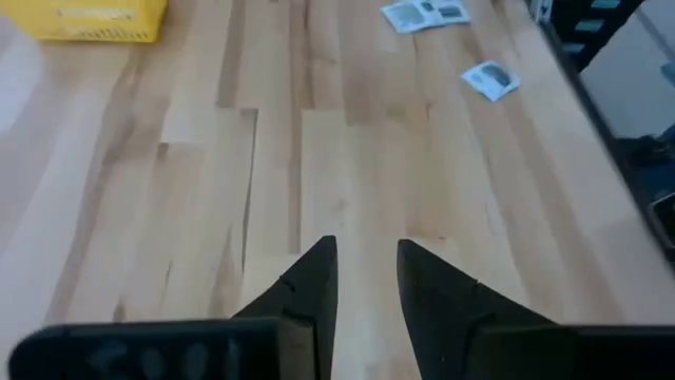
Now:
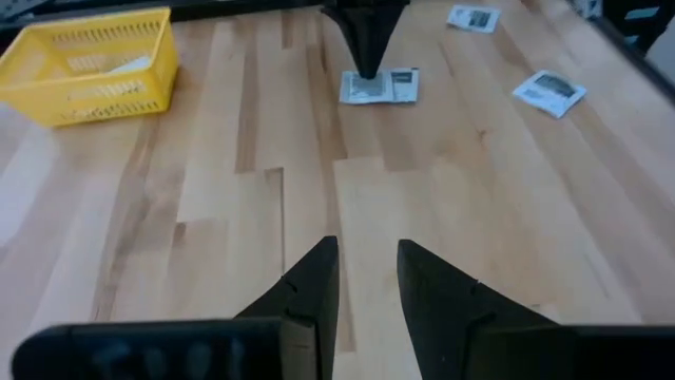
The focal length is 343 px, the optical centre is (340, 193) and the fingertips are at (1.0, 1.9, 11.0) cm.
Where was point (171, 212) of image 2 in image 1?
[155, 133]
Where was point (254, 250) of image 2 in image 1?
[226, 176]
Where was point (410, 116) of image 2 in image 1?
[374, 80]
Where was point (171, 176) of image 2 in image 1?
[156, 102]
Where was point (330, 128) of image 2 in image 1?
[303, 80]
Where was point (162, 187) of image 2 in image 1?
[148, 111]
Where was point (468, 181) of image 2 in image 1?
[410, 141]
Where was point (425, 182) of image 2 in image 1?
[376, 138]
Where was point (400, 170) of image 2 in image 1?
[357, 125]
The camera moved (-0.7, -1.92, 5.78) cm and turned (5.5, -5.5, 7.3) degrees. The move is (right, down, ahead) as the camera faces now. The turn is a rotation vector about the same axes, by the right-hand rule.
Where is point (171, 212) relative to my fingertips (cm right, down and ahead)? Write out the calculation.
Same point in image 1: (155, 133)
Lens distortion: small
Without the rotation = (155, 133) rotated by (-5.5, 5.5, -7.3) degrees = (193, 189)
Parallax in y = 189 - 212 = -23 px
Pixels from centre = 189 - 193 = -4 px
Depth = (focal length × move down - pixels from centre × move ahead) / parallax = (343 × (-1.92) - (-4) × 5.78) / (-23) = (-658.56 - (-23.12)) / (-23) = -635.44 / (-23) = 27.6 cm
Right of the camera ≈ -13.8 cm
Down from the camera ≈ 1.6 cm
Offset = (right, down, depth) - fingertips = (-13.8, 1.6, 27.6) - (1.0, 1.9, 11.0) = (-14.8, -0.3, 16.6) cm
Would closing now pinch that exact spot? no
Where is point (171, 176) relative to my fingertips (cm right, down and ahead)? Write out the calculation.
Same point in image 1: (156, 102)
Lens distortion: small
Without the rotation = (156, 102) rotated by (-5.5, 5.5, -7.3) degrees = (192, 160)
Parallax in x = 192 - 171 = 21 px
Pixels from centre = 192 - 340 = -148 px
Depth = (focal length × move right - pixels from centre × move ahead) / parallax = (343 × (-0.7) - (-148) × 5.78) / 21 = (-240.1 - (-855.44)) / 21 = 615.34 / 21 = 29.3 cm
Right of the camera ≈ -14.6 cm
Down from the camera ≈ -1.4 cm
Offset = (right, down, depth) - fingertips = (-14.6, -1.4, 29.3) - (1.0, 1.9, 11.0) = (-15.6, -3.3, 18.3) cm
Would closing now pinch that exact spot? no
